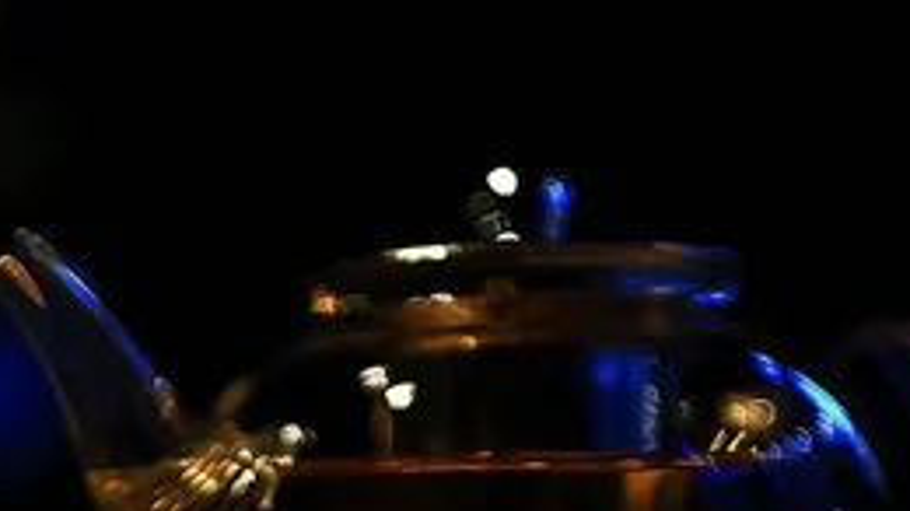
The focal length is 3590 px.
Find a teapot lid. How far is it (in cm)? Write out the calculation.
Position in the image: (523, 264)
Edges: (313, 281), (733, 257)
Size in pixels = √((733 − 313)² + (281 − 257)²) = 421 px
Real size ≈ 7.4 cm
Distance = focal length × real size ÷ size in pixels = 3590 × 7.4 ÷ 421 = 63.1 cm
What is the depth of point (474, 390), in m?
0.628
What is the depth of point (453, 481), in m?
0.614
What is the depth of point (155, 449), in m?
0.657
